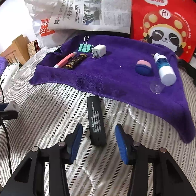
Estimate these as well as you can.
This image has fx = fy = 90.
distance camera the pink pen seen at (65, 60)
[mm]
220mm
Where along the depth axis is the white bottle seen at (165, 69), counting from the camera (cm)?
14.2cm
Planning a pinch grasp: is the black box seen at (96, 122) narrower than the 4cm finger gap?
Yes
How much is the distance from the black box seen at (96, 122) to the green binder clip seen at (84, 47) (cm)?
23.0cm
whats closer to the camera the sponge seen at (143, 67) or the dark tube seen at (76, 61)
The sponge
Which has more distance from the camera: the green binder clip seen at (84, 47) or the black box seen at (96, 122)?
The green binder clip
